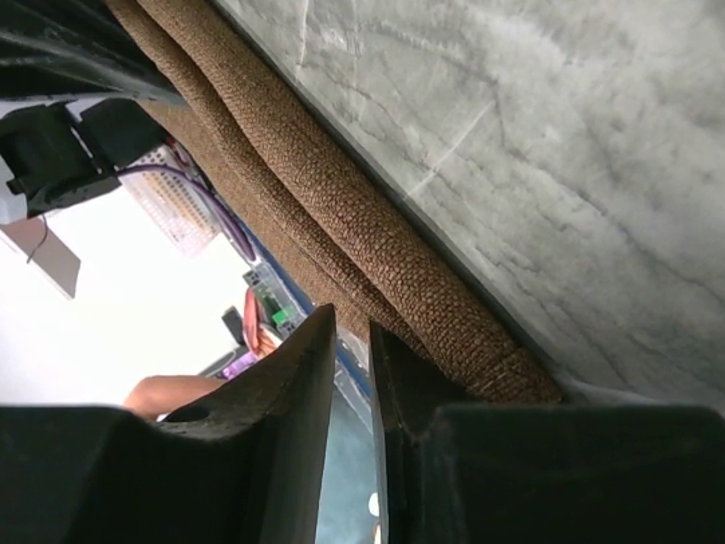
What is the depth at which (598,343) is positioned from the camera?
7.0 centimetres

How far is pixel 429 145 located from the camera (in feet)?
0.255

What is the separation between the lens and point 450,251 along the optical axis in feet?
0.313

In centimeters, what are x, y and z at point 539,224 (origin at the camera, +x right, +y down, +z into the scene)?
(2.2, -0.6, 6.5)

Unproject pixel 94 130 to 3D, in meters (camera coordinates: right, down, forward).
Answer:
(-0.245, -0.129, 0.478)

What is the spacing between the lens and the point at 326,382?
0.125m

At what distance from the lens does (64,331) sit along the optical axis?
2561 millimetres

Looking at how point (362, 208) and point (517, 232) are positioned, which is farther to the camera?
point (362, 208)

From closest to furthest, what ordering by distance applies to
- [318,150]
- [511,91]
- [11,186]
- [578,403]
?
[511,91] → [578,403] → [318,150] → [11,186]

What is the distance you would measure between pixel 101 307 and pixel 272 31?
2.771m

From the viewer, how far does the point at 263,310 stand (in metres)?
1.080

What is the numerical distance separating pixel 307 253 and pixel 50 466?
0.092 metres

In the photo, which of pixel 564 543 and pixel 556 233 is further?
pixel 556 233

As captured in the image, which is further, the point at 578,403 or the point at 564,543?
the point at 578,403

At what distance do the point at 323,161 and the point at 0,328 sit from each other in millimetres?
3003

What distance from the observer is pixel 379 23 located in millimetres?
68

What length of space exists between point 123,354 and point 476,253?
2.816 meters

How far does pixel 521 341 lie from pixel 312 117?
0.217 ft

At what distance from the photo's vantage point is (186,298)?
2.627m

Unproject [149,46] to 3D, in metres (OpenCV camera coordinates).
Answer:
(-0.057, -0.060, 0.138)

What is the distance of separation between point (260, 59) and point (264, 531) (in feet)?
0.340

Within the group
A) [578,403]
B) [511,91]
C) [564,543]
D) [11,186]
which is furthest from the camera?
[11,186]

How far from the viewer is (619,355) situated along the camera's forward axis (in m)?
0.067
